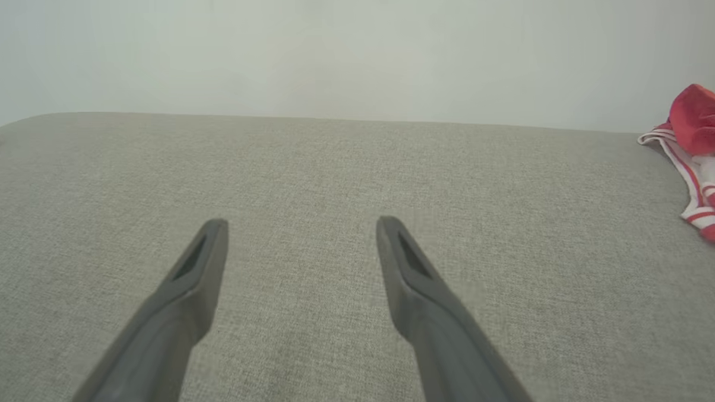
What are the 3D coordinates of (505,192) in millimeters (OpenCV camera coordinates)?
(105, -6, 276)

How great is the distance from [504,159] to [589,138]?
0.349 ft

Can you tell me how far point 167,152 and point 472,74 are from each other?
40.9 cm

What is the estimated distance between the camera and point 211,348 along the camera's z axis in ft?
0.57

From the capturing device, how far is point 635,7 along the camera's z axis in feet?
1.51

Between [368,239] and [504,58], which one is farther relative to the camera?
[504,58]

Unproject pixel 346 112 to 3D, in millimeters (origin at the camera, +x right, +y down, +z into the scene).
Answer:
(-17, -140, 594)

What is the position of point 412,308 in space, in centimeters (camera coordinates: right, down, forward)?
(1.2, 2.4, 8.3)

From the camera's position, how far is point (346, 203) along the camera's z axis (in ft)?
0.87

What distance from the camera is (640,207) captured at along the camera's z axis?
10.21 inches

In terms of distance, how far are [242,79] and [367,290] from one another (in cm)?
50.9

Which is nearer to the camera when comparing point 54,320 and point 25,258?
point 54,320

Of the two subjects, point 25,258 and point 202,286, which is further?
point 25,258

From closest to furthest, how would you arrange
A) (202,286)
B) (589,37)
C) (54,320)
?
1. (202,286)
2. (54,320)
3. (589,37)

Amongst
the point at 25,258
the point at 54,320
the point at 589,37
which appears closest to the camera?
the point at 54,320

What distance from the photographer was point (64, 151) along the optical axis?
0.37 m

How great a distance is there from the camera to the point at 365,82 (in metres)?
0.57

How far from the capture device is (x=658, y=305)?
192mm

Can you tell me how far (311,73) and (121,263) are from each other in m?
0.43

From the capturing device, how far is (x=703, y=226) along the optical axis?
0.23 m

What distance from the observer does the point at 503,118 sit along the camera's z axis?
0.55 metres

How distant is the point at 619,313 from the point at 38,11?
2.965ft

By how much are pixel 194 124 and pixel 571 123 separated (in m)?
0.50
